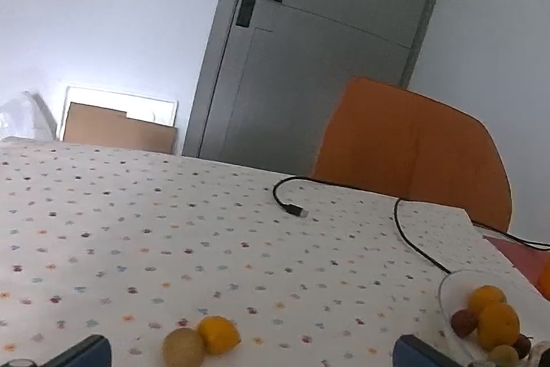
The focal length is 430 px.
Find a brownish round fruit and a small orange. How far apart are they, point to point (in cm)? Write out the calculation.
Brownish round fruit: at (183, 349), depth ≈ 23.7 cm
Small orange: at (219, 335), depth ≈ 26.0 cm
Difference across the image ≈ 1.9 cm
Depth difference = 26.0 − 23.7 = 2.3 cm
Distance = √(difference across the image² + depth difference²) = √(1.9² + 2.3²) = 3.0 cm
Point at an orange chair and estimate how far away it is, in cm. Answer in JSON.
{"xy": [415, 163], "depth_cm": 82.7}
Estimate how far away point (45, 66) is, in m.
1.454
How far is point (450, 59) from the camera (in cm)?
144.7
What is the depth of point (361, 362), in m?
0.291
